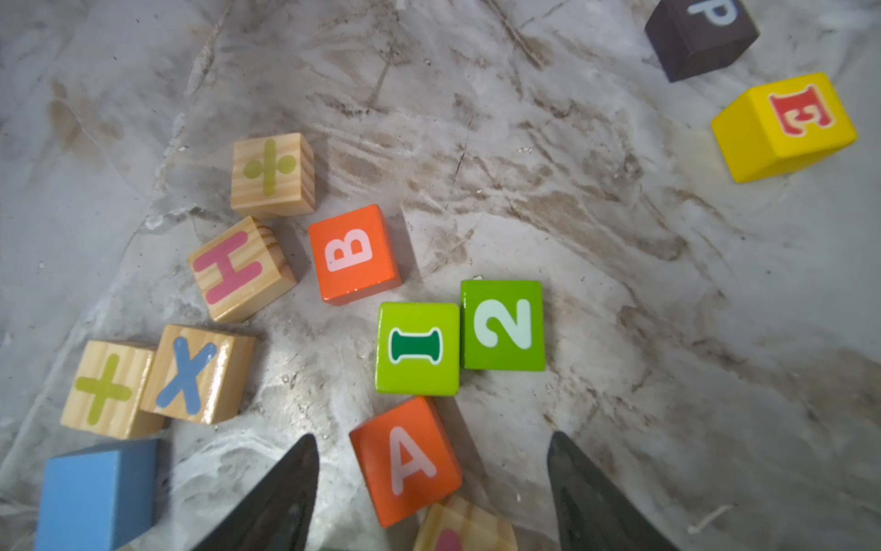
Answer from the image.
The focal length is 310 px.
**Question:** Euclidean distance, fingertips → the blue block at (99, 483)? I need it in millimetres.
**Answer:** I'd put it at 120 mm.

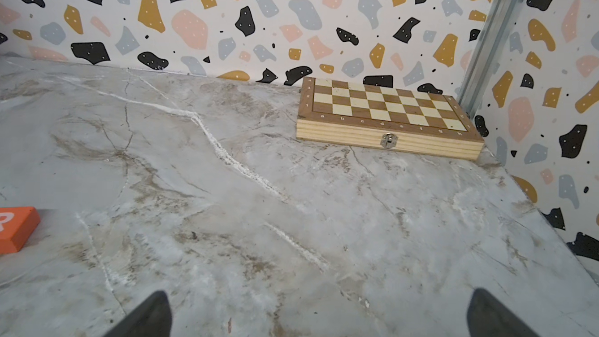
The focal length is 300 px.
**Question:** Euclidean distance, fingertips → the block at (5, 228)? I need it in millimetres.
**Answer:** I'd put it at 266 mm.

